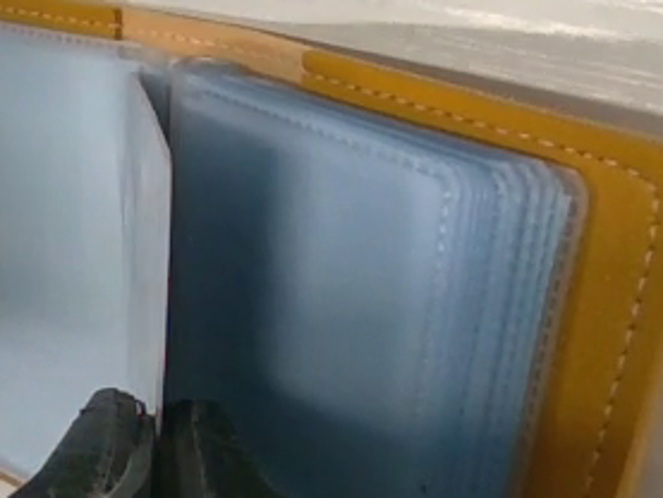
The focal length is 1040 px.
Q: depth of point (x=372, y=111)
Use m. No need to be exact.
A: 0.14m.
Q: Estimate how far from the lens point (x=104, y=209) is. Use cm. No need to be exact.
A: The depth is 17cm.
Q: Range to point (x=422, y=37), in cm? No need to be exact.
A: Approximately 14cm.
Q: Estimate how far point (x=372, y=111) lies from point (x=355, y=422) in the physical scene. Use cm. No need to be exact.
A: Roughly 4cm in a straight line.
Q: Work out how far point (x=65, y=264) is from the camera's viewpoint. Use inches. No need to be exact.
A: 7in, roughly.
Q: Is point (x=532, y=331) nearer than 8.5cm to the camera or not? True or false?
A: False.
